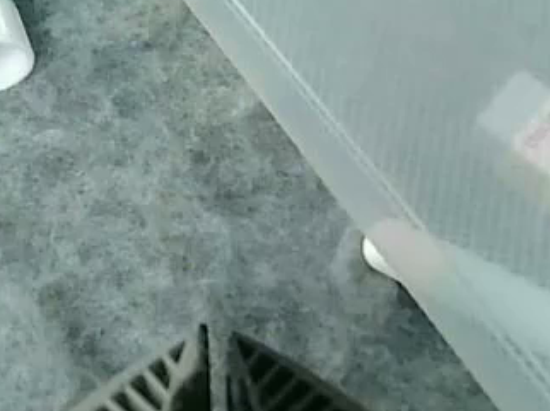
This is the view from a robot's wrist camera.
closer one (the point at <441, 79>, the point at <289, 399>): The point at <289, 399>
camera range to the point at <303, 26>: 16 centimeters
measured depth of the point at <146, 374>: 12 centimeters
